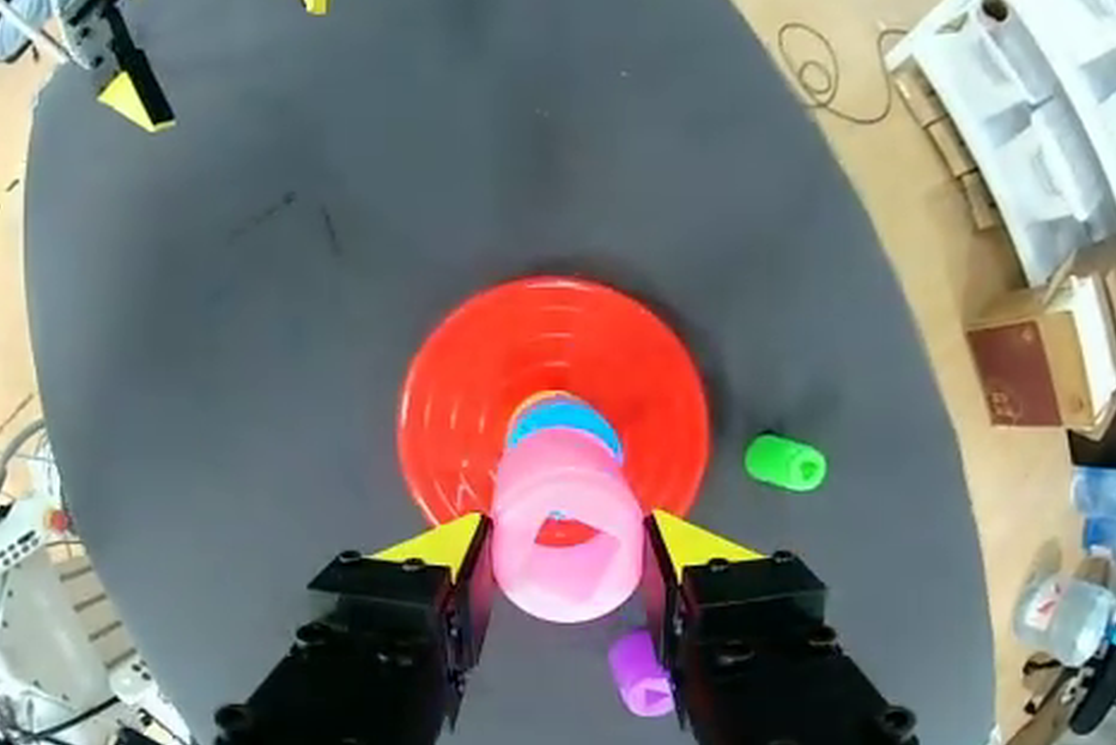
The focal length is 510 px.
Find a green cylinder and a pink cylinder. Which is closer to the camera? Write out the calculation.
Green cylinder: at (781, 461), depth ≈ 25.1 cm
Pink cylinder: at (561, 473), depth ≈ 11.1 cm
Depths: 11.1 < 25.1
Answer: pink cylinder
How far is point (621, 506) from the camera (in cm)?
10.7
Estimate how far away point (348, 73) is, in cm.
28.7
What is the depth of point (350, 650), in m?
0.064
